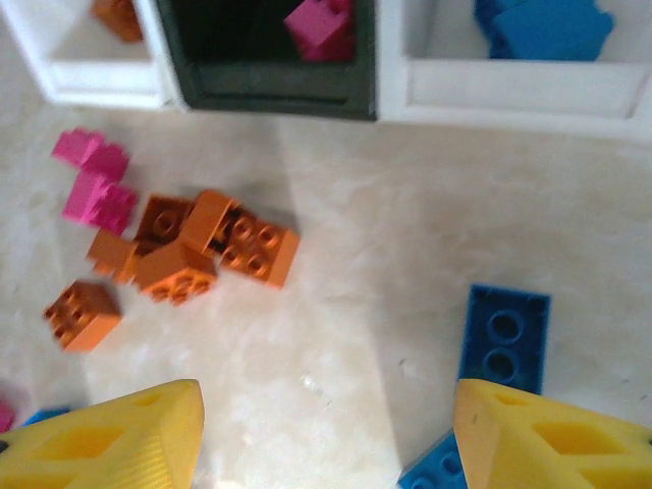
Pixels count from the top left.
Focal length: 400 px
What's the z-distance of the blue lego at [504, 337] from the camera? 16.6 cm.
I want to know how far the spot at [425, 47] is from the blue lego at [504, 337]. 16.0 cm.
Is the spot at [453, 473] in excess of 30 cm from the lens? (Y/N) N.
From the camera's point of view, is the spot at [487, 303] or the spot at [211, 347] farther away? The spot at [211, 347].
